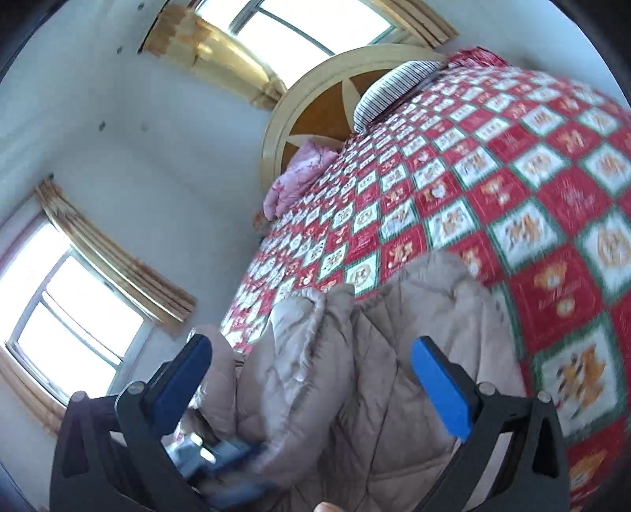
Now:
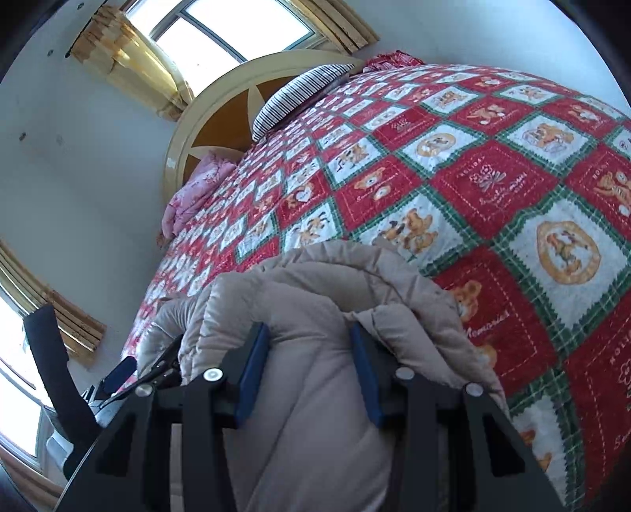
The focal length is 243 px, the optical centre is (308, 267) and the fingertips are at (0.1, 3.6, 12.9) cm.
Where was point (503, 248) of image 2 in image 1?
[579, 243]
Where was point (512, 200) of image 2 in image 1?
[585, 213]
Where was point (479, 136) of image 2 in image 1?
[566, 160]
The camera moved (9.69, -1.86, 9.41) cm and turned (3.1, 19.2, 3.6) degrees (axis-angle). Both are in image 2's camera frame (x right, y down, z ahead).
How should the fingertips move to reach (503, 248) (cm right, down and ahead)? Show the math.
In image 1: (579, 243)
Lens distortion: too large to triangulate
Estimated depth ≈ 12.0 cm
Right of the camera ≈ 12.7 cm
Down from the camera ≈ -1.2 cm
From the fingertips = (right, down, depth) − fingertips = (12.7, -1.2, 12.0) − (0.1, 3.6, 12.9) = (12.6, -4.8, -0.9) cm
If I closed now, would that point be between the fingertips? no
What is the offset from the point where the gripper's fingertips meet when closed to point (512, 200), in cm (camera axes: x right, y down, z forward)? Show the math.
In image 1: (585, 213)
Lens distortion: too large to triangulate
Estimated depth ≈ 12.7 cm
Right of the camera ≈ 15.1 cm
Down from the camera ≈ -5.0 cm
From the fingertips = (right, down, depth) − fingertips = (15.1, -5.0, 12.7) − (0.1, 3.6, 12.9) = (15.0, -8.6, -0.2) cm
If I closed now, would that point be between the fingertips? no
